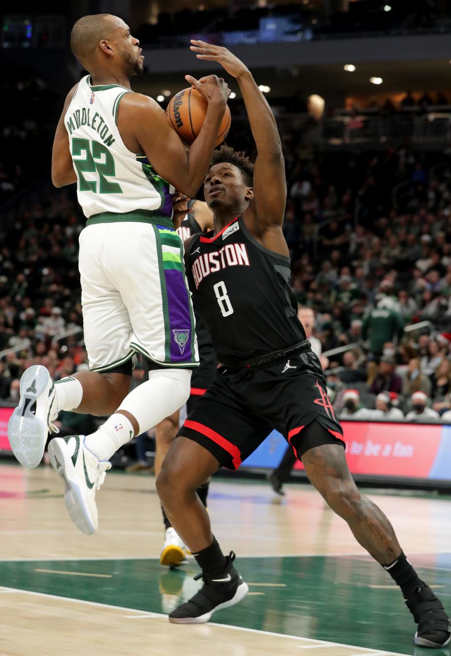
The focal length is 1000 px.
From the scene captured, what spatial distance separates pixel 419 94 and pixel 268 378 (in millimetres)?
26188

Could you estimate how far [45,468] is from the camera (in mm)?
14723

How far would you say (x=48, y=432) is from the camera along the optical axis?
12.6ft

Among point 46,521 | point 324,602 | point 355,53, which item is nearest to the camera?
point 324,602

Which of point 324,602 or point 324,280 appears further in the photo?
point 324,280

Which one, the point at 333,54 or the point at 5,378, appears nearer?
the point at 5,378

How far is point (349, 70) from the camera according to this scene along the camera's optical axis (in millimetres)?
26059

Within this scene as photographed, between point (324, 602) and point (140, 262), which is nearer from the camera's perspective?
point (140, 262)

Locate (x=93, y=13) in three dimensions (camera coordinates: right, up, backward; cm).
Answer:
(-396, 943, -2989)

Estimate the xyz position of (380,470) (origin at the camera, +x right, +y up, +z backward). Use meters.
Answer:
(1.94, -1.79, -12.47)

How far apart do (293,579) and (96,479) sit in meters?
2.25

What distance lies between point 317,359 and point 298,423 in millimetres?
440

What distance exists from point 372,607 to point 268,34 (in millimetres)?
21745

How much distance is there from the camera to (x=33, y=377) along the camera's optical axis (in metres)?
3.89

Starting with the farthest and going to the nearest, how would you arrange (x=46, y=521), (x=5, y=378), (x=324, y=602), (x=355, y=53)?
(x=355, y=53)
(x=5, y=378)
(x=46, y=521)
(x=324, y=602)

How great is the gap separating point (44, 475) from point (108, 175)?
9677 mm

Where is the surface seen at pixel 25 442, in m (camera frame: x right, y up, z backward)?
(-0.74, -0.42, -3.69)

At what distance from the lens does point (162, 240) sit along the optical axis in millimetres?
4161

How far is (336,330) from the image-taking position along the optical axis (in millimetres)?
17796

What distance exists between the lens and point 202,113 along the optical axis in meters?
4.23

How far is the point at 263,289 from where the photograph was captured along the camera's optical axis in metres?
4.44

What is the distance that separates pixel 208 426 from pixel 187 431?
112 millimetres

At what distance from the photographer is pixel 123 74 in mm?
4264
